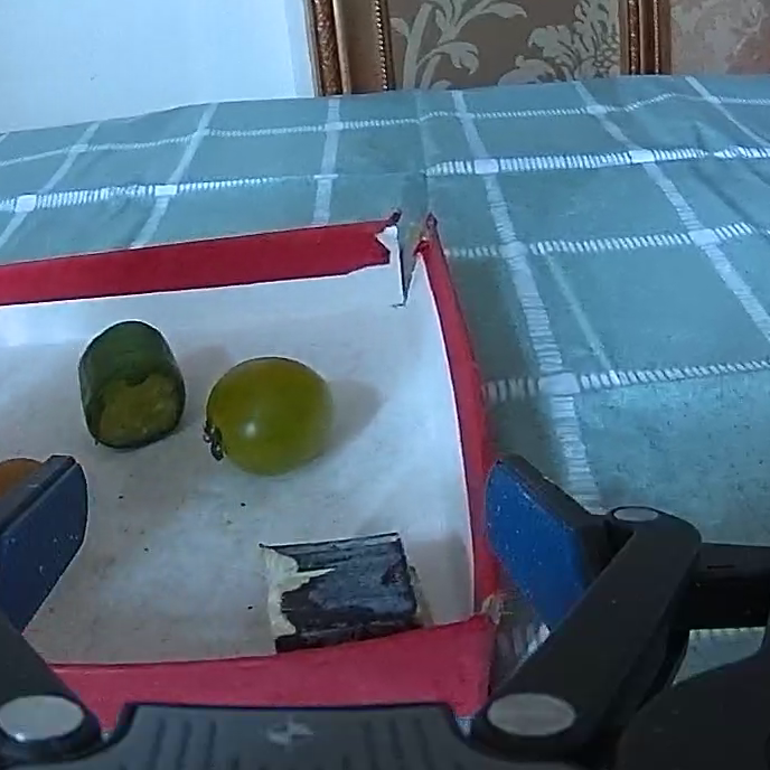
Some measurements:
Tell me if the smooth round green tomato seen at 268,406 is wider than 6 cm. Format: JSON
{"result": false}
